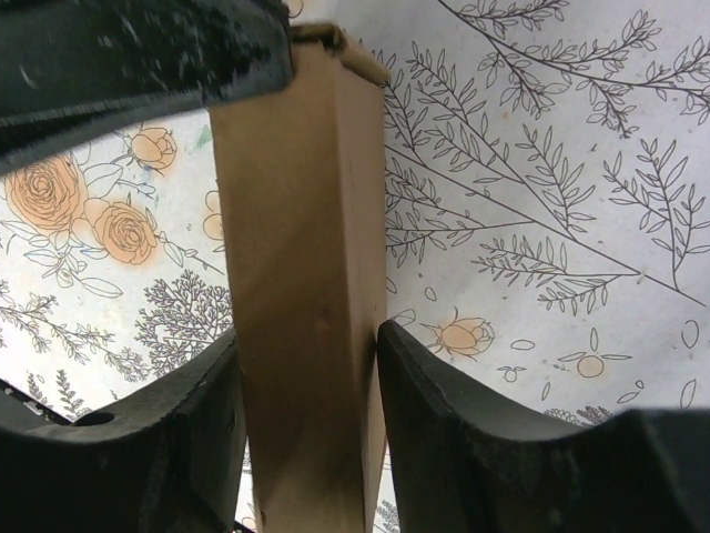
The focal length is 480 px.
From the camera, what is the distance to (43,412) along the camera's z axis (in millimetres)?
237

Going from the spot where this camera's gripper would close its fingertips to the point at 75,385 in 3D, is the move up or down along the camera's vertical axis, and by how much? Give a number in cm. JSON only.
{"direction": "down", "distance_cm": 3.9}

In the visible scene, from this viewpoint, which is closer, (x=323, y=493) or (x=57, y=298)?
(x=323, y=493)

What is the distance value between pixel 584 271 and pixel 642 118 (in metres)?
0.052

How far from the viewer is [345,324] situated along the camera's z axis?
0.343ft

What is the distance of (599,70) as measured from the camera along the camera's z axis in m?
0.152

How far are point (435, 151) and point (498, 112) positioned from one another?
23 millimetres

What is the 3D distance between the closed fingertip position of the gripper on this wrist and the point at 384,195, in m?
0.054

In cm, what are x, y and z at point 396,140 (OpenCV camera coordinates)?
(1.4, -4.3, 16.7)

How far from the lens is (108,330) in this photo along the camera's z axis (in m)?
0.213

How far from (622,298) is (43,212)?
9.14 inches

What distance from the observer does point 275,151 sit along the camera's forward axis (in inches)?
3.67

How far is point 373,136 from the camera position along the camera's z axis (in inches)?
5.56

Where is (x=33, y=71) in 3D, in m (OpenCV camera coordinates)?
(-0.048, -0.029, 0.068)

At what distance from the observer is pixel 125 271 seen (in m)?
0.201

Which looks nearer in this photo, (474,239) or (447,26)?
(447,26)

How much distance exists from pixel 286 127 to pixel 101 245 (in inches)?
5.70

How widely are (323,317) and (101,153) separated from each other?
0.446ft

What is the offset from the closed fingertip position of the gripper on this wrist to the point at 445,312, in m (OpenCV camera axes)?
(0.046, -0.002, 0.037)

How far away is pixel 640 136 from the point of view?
0.514ft

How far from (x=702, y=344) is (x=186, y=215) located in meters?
0.195

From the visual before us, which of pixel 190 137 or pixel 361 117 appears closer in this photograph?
pixel 361 117

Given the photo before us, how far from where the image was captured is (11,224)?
0.202m

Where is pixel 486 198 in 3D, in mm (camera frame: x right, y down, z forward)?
(45, -24, 170)

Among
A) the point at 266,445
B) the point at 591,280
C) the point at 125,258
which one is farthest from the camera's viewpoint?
the point at 125,258

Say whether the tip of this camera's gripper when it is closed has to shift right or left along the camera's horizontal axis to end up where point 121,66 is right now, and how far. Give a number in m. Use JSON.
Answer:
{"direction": "left", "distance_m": 0.023}

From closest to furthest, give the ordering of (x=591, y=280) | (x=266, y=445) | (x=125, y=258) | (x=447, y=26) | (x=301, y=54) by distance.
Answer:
(x=301, y=54)
(x=266, y=445)
(x=447, y=26)
(x=591, y=280)
(x=125, y=258)
